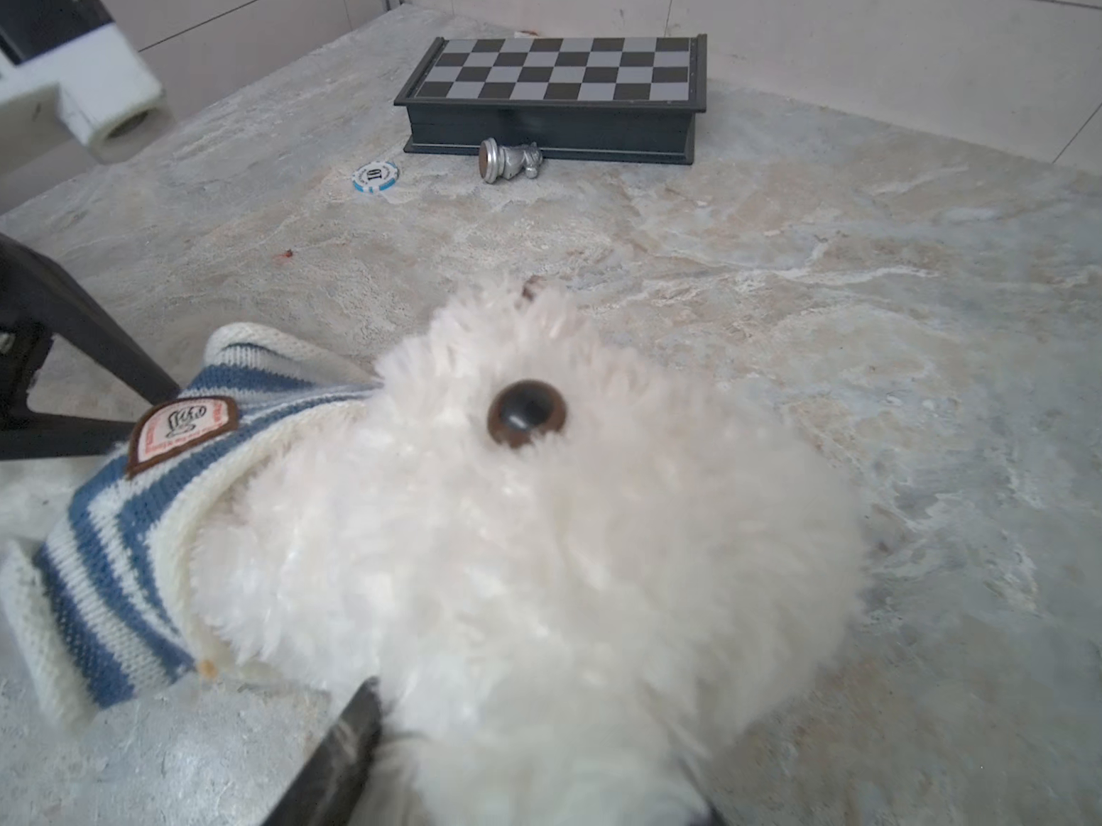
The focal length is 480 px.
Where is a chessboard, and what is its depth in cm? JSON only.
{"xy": [601, 96], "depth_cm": 37.8}
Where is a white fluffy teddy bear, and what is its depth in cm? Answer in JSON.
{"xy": [402, 529], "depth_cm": 8.5}
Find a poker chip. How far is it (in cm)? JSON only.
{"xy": [378, 174], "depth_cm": 41.7}
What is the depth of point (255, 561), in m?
0.105
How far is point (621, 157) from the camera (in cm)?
39.3
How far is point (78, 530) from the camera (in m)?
0.126
